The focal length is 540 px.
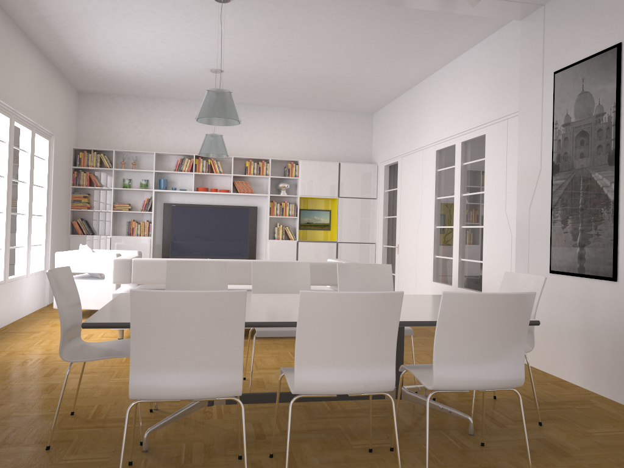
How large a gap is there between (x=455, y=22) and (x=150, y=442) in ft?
16.7

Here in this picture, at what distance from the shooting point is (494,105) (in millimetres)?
6086

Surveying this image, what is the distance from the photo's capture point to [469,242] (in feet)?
21.8

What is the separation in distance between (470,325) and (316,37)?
4814mm

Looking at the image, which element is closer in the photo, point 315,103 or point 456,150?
point 456,150

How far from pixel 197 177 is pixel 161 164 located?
68cm

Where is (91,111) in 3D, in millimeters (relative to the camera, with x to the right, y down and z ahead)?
(-3862, -1954, 9472)

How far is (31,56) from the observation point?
6824mm

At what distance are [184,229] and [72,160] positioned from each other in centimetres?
217

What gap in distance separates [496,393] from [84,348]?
2923 millimetres

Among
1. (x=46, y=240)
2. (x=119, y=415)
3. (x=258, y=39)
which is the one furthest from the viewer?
(x=46, y=240)

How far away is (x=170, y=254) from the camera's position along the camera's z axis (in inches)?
376

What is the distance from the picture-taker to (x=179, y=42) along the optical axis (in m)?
6.77

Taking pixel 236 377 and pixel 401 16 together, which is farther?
pixel 401 16

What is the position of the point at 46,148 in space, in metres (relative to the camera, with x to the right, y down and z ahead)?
(-3.79, -1.05, 7.71)

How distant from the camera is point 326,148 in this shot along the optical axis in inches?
405

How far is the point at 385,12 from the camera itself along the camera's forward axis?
566 cm

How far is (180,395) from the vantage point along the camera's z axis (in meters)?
2.27

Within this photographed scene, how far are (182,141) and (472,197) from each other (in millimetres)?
5467

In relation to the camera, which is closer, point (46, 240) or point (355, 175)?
point (46, 240)

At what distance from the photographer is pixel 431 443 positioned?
3.07 metres

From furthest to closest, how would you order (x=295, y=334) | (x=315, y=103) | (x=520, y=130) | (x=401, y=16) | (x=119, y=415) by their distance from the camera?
(x=315, y=103), (x=401, y=16), (x=520, y=130), (x=295, y=334), (x=119, y=415)

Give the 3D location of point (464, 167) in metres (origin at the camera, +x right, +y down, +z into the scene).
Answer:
(1.93, -0.69, 6.83)
